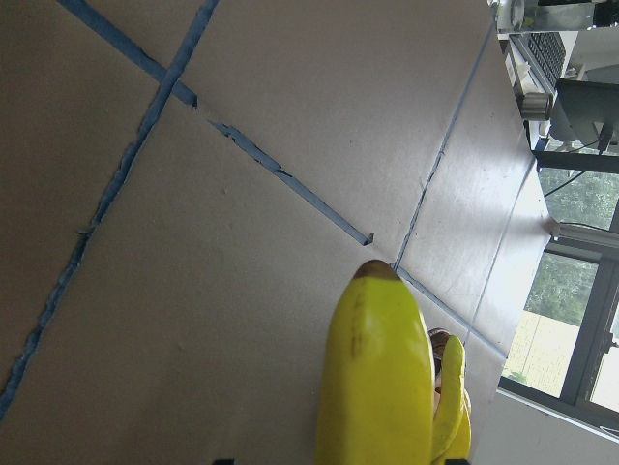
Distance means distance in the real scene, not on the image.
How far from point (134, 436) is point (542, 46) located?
1.218 meters

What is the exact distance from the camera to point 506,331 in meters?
1.131

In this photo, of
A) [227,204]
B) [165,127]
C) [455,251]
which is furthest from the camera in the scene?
[455,251]

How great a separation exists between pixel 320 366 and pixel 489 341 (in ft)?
2.208

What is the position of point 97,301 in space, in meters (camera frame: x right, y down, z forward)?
(-0.137, 0.043, 0.289)

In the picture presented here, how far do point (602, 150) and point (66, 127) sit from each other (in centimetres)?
119.7

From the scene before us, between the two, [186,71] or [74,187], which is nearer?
[74,187]

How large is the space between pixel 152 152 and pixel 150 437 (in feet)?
0.706

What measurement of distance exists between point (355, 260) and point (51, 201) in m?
0.331

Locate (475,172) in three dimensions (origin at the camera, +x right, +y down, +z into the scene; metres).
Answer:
(0.272, -0.102, 0.741)

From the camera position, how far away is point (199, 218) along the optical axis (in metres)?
0.337

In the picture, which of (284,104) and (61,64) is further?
(284,104)

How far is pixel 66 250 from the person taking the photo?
26.7cm

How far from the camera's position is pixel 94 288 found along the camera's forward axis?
0.285 meters

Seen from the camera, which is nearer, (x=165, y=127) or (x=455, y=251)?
(x=165, y=127)

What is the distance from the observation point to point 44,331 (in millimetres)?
268

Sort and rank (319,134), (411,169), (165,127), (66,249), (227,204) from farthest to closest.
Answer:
(411,169)
(319,134)
(227,204)
(165,127)
(66,249)

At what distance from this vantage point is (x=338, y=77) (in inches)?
16.75

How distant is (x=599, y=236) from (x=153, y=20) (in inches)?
51.05

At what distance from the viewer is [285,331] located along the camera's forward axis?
446 millimetres

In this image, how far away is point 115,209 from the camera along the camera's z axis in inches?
11.23

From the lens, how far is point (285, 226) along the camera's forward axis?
413mm

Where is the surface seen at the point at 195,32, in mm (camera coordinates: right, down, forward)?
(-77, -136, 302)
